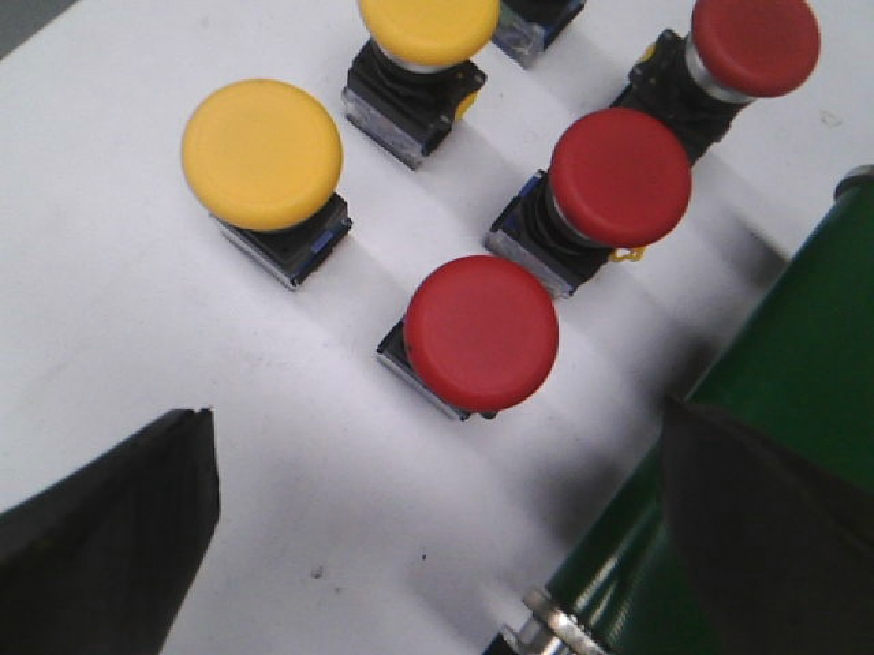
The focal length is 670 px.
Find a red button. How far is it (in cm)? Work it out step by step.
Pixel: (481, 326)
Endpoints: (428, 279), (537, 388)
Apparent size = sqrt((537 - 428)^2 + (388 - 279)^2) = 154 px
Physical size: about 3.7 cm
Distance = focal length * physical size / apparent size = 670 * 3.7 / 154 = 16.1 cm
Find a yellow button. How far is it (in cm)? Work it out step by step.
Pixel: (262, 149)
Endpoints: (183, 155), (342, 155)
Apparent size = 342 - 183 = 159 px
Physical size: about 3.7 cm
Distance = focal length * physical size / apparent size = 670 * 3.7 / 159 = 15.6 cm
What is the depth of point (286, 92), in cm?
16.5
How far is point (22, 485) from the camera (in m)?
0.207
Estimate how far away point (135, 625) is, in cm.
7.9
